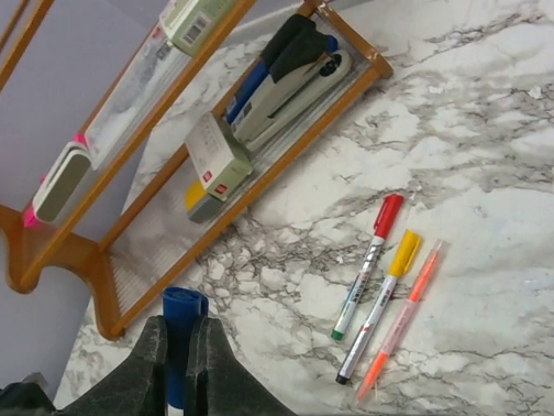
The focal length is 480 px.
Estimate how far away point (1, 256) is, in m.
0.748
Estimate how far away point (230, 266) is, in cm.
57.3
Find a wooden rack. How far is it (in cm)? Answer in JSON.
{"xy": [125, 281], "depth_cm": 73.2}
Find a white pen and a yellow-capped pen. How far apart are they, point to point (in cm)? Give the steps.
White pen: pixel (391, 206), depth ~ 42.6 cm
Yellow-capped pen: pixel (408, 248), depth ~ 40.2 cm
Difference in the image plane ~ 3.9 cm
Depth difference = 42.6 - 40.2 = 2.4 cm
Distance = sqrt(difference in the image plane**2 + depth difference**2) = sqrt(3.9**2 + 2.4**2) = 4.6 cm
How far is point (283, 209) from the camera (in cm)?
53.7
